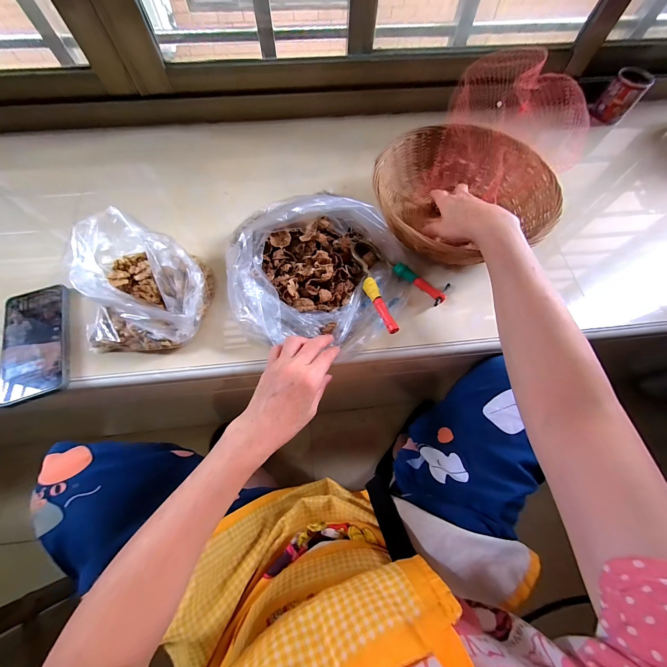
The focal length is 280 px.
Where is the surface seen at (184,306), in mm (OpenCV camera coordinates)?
(-189, -34, 358)

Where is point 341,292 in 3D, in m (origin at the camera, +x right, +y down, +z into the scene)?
(0.011, -0.057, 0.392)

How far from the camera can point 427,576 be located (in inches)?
9.25

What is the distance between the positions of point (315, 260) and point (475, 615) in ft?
1.31

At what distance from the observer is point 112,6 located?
0.43 m

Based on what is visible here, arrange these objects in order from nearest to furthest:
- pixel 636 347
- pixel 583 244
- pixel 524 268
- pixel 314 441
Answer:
pixel 524 268 → pixel 314 441 → pixel 636 347 → pixel 583 244

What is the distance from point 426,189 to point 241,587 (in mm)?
667

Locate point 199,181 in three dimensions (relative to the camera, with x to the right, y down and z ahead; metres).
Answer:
(-0.386, -0.437, 0.809)

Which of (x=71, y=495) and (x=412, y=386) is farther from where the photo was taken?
(x=412, y=386)

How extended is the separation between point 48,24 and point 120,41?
0.16 meters

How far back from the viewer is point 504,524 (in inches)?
13.48

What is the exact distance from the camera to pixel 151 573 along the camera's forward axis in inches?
8.99

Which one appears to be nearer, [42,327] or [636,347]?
[42,327]

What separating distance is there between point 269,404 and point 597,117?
92.1 cm

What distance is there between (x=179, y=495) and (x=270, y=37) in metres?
0.78

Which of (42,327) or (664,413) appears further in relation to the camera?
(664,413)

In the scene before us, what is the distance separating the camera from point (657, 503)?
19.6 cm

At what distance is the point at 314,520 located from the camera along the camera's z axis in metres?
0.43

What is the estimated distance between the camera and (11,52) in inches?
21.59

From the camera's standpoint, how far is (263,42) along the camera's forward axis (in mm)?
553

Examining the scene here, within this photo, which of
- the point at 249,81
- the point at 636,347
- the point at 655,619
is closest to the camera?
the point at 655,619

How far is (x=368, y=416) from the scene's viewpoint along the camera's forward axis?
842 millimetres

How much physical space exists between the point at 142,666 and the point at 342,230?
0.51m
